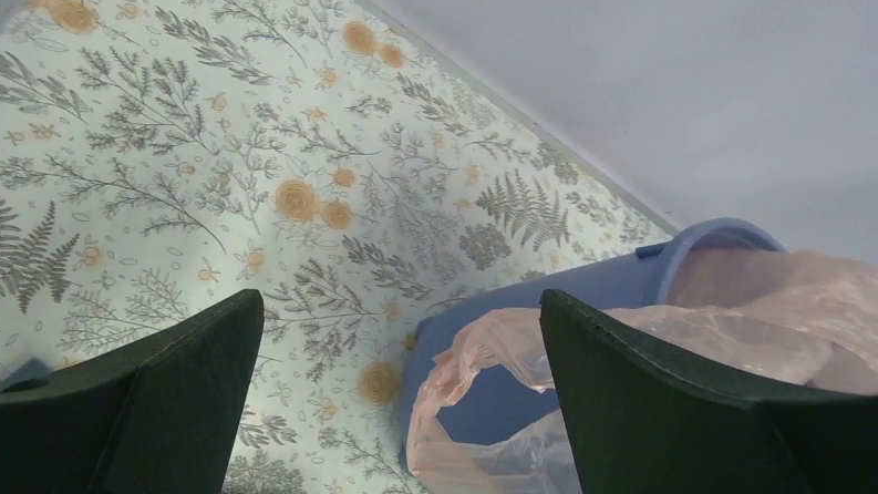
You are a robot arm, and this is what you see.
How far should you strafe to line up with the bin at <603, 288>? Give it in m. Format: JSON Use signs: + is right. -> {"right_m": 0.113}
